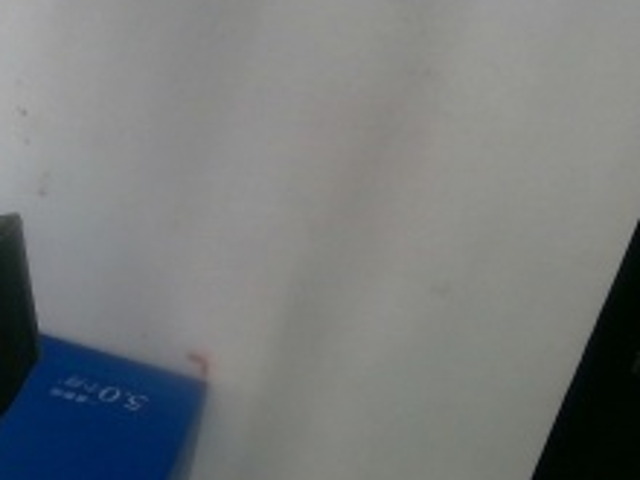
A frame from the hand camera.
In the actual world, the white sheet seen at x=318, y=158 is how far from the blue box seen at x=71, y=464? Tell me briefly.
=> Straight line: 13.3 cm.
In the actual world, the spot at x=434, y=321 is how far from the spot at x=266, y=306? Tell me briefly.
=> Straight line: 6.6 cm.
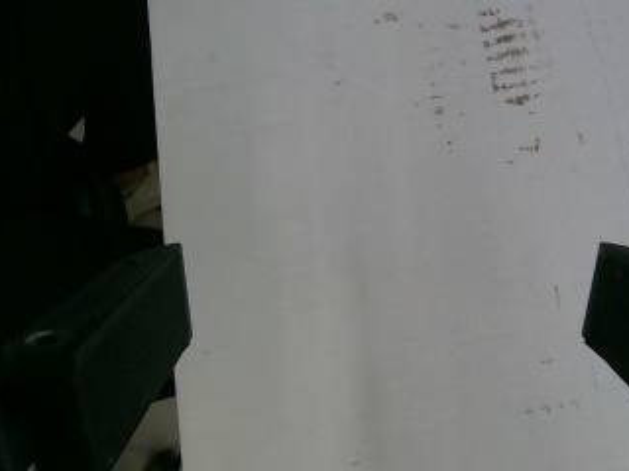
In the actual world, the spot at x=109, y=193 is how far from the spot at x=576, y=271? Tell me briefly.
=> Straight line: 53.4 cm.
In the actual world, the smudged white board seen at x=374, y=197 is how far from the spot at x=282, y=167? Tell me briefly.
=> Straight line: 6.2 cm.
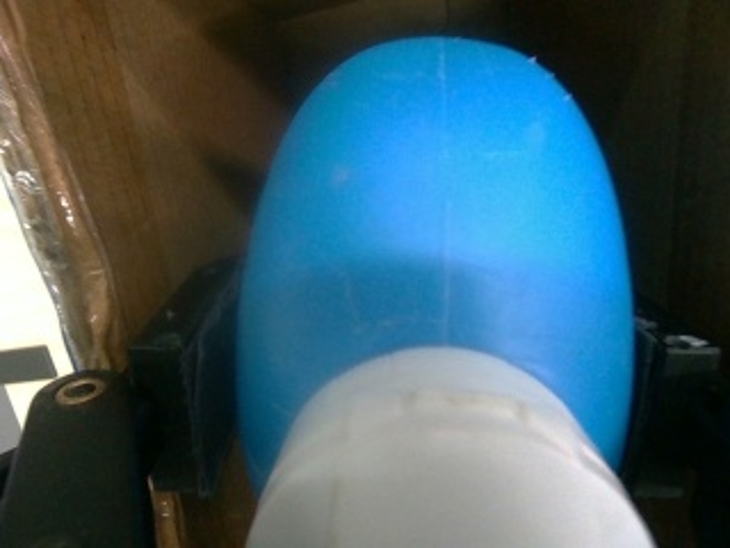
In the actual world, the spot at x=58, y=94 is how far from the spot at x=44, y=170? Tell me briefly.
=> Straight line: 1.8 cm.
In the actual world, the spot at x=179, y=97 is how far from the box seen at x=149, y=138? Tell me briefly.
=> Straight line: 1.5 cm.
